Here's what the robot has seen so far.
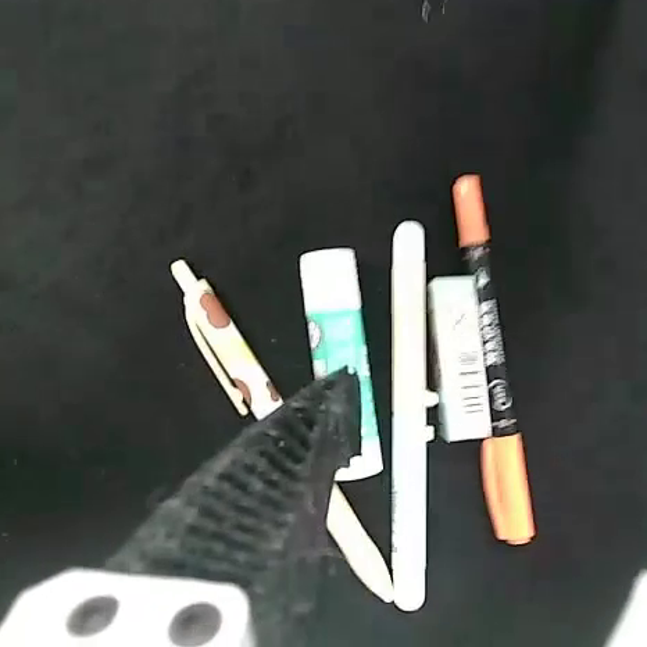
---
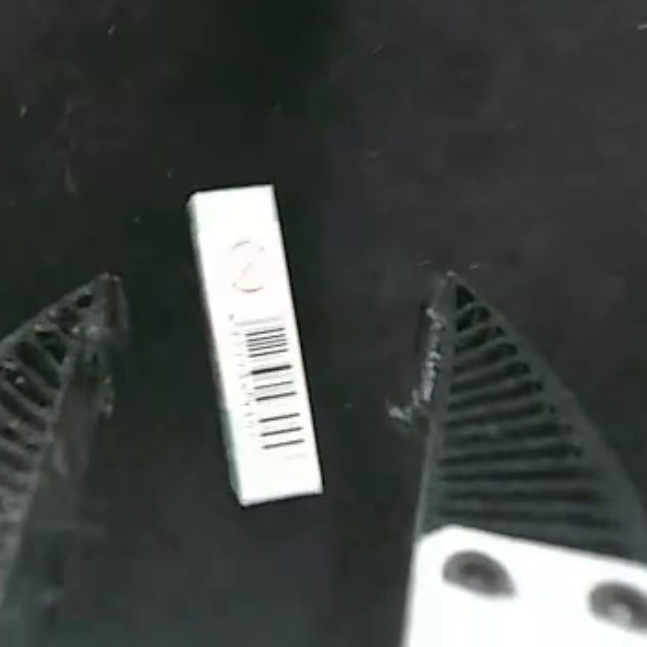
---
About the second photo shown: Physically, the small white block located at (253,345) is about 0.06 m in length.
